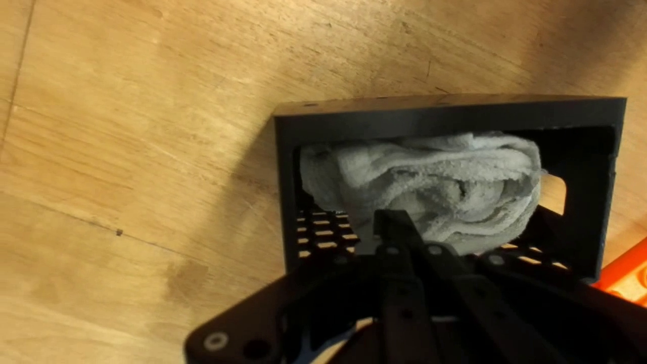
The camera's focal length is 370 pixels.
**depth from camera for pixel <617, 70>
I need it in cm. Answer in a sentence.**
Its depth is about 27.4 centimeters.

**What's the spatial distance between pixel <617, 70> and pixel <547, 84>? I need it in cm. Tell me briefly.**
Just about 5.4 centimeters.

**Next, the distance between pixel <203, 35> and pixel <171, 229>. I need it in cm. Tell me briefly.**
approx 13.8 centimeters

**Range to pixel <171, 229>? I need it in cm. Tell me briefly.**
27.3 centimeters from the camera.

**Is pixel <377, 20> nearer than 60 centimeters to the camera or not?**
yes

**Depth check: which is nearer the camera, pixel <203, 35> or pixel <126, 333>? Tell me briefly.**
Looks like pixel <203, 35>.

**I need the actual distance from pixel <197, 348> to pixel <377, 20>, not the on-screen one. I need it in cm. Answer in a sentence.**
They're about 23.2 centimeters apart.

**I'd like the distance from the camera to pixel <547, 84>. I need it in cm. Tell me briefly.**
Estimated at 27.2 centimeters.

